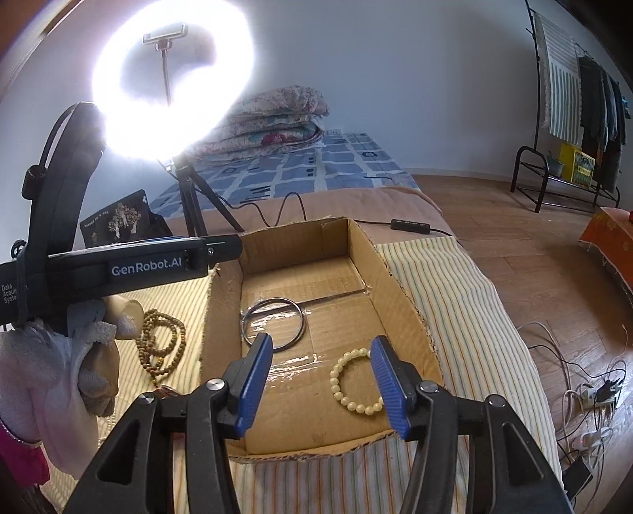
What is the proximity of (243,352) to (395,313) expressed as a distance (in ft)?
0.529

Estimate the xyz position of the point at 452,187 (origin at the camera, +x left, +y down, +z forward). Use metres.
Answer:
(-0.873, -0.571, 1.343)

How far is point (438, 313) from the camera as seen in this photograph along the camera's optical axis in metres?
0.254

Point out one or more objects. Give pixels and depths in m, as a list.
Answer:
- striped cloth (455, 301): 0.263 m

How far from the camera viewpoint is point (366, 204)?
1.571ft

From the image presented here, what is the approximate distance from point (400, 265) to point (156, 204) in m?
0.948

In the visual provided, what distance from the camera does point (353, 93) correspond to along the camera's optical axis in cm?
119.9

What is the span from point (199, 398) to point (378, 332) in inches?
8.13

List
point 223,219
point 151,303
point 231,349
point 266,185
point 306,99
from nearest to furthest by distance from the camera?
point 231,349
point 151,303
point 223,219
point 266,185
point 306,99

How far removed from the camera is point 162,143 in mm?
276

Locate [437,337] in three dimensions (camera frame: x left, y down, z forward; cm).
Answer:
(-12.8, 6.7, 23.3)

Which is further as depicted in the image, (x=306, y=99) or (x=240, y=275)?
(x=306, y=99)

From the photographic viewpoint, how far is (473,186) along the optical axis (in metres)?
1.351

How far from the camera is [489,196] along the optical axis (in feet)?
4.018

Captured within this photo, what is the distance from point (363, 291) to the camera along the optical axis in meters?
0.287

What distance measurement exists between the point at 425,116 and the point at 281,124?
3.288 feet

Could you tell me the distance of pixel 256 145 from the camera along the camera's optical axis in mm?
996

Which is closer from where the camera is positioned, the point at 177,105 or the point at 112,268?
the point at 112,268
